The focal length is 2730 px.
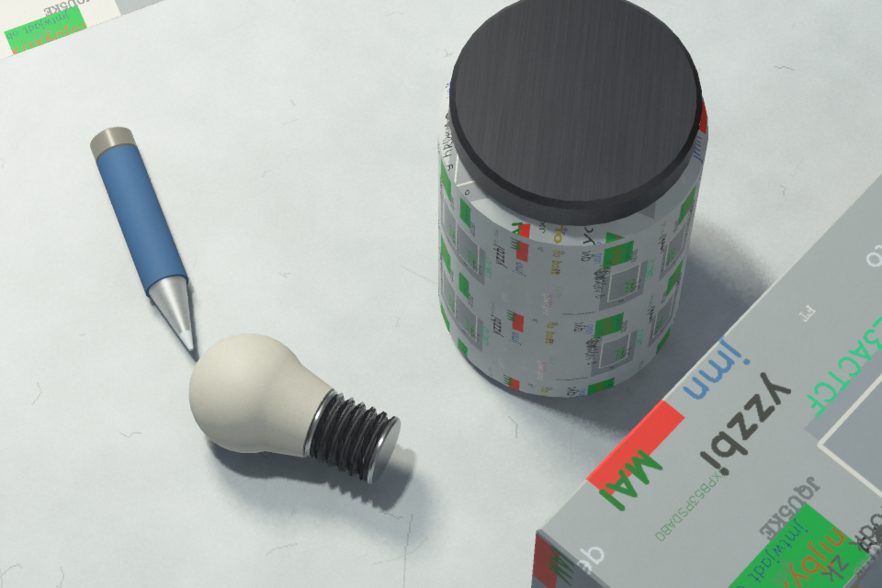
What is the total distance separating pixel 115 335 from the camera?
3.246ft

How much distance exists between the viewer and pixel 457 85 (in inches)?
34.21

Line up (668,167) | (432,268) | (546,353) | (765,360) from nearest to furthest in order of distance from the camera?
(765,360) < (668,167) < (546,353) < (432,268)

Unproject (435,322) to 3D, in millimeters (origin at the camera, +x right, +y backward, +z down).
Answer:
(-2, -992, 10)

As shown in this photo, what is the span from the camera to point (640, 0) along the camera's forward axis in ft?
3.453

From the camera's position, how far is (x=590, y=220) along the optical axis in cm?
85.9

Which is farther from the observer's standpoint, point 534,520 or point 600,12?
point 534,520

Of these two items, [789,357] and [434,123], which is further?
[434,123]

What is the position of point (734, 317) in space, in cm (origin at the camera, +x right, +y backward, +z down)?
(10.7, -99.3, 0.9)

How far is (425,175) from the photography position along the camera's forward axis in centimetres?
101.9

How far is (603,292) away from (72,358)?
0.678ft

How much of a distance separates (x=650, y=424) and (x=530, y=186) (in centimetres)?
23.0

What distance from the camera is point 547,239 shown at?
34.11 inches

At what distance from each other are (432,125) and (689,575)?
434mm

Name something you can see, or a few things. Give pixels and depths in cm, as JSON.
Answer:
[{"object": "bulb", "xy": [285, 409], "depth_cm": 93.8}]

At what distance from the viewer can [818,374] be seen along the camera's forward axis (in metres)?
0.639

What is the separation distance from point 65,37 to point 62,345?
13.0 cm

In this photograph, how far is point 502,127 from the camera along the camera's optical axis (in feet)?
2.829
